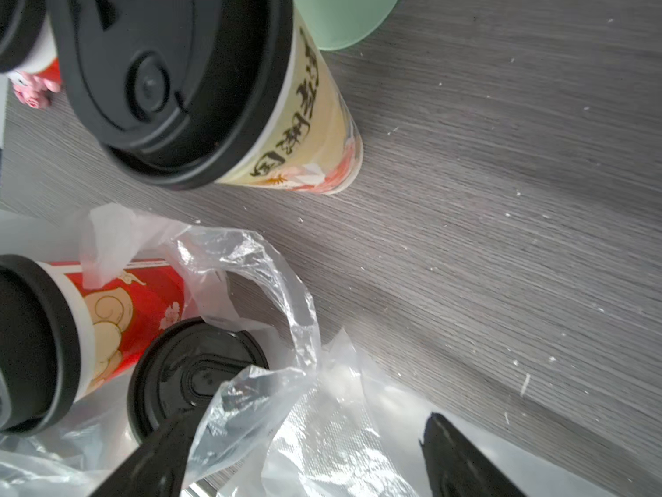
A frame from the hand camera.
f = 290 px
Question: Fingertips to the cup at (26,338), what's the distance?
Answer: 13.6 centimetres.

